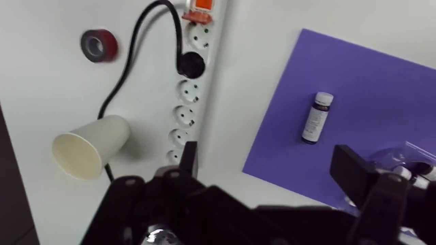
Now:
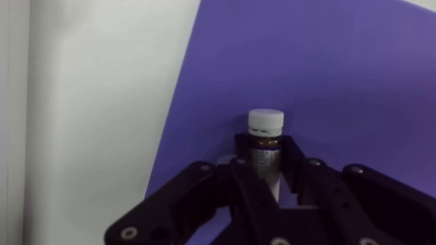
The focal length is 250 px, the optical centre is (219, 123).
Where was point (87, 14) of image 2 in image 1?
[238, 59]
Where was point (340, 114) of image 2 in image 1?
[355, 106]
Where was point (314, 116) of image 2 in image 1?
[342, 106]
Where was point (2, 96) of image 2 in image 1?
[205, 95]
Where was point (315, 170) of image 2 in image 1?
on the gripper
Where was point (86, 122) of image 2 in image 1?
[231, 105]
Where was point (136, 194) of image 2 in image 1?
[250, 139]
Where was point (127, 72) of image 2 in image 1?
[252, 84]
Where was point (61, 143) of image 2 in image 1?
[219, 114]
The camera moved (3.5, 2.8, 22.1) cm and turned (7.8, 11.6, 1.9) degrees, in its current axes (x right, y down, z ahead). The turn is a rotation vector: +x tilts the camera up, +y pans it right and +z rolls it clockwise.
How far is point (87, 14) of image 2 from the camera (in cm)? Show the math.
In image 1: (238, 59)
Lens distortion: small
Without the rotation = (238, 59) rotated by (-7.8, -11.6, -1.9) degrees = (186, 94)
Parallax in x = 186 - 87 = 99 px
Pixels from centre = 186 - 219 = -33 px
Depth = (focal length * move right - pixels from centre * move ahead) / parallax = (250 * 3.5 - (-33) * 22.1) / 99 = (875 - (-729.3)) / 99 = 1604.3 / 99 = 16.2 cm
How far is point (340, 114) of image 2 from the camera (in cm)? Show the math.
In image 1: (355, 106)
Lens distortion: small
Without the rotation = (355, 106) rotated by (-7.8, -11.6, -1.9) degrees = (295, 137)
Parallax in x = 295 - 340 = -45 px
Pixels from centre = 295 - 219 = 76 px
Depth = (focal length * move right - pixels from centre * move ahead) / parallax = (250 * 3.5 - 76 * 22.1) / (-45) = (875 - 1679.6) / (-45) = -804.6 / (-45) = 17.9 cm
